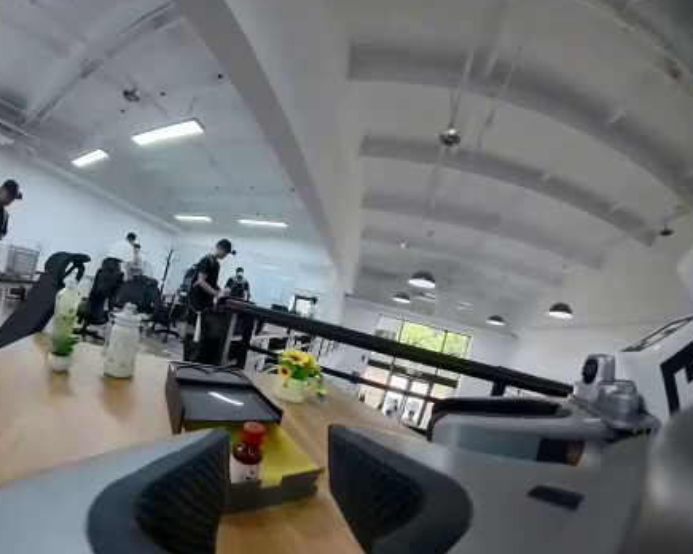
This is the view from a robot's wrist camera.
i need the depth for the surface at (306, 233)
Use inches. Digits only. 230.3
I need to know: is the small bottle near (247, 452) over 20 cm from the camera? yep
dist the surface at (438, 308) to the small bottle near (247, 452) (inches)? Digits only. 263.9
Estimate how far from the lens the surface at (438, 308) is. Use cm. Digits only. 641.2
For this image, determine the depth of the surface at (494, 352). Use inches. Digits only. 244.6
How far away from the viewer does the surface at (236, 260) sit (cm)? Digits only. 565.5
